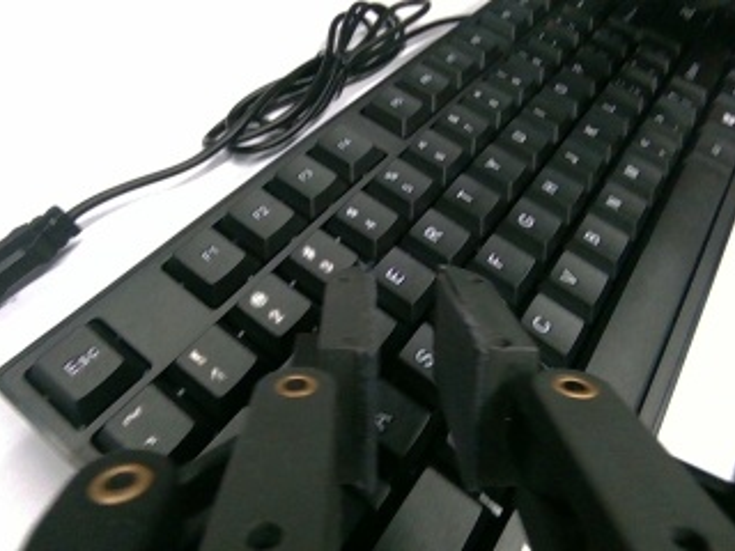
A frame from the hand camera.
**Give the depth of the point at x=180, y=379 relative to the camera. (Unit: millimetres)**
Close to 111 mm.

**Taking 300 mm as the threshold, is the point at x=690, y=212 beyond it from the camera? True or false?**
false

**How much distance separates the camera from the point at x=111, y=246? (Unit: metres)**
Maybe 0.150 m.

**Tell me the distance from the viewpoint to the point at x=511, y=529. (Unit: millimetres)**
About 101 mm.

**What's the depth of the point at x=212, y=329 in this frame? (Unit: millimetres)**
116 mm from the camera.

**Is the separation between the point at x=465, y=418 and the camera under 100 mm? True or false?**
true

